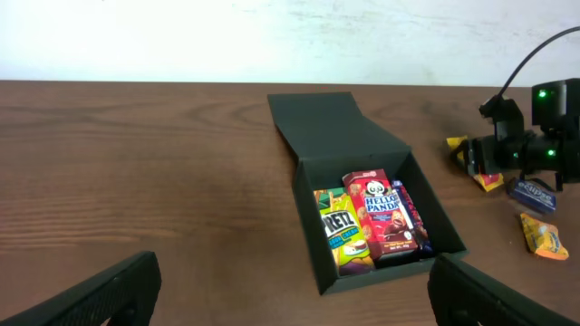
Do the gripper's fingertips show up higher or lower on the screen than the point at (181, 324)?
In the 2D image, the gripper's fingertips appear higher than the point at (181, 324).

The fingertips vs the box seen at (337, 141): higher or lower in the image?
In the image, the fingertips appear lower than the box seen at (337, 141).

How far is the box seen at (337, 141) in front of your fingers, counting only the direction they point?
40.6 cm more.

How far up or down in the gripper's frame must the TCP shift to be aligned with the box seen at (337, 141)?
Move the gripper 11.8 cm down.

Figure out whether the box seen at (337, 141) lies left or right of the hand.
Easy: right.

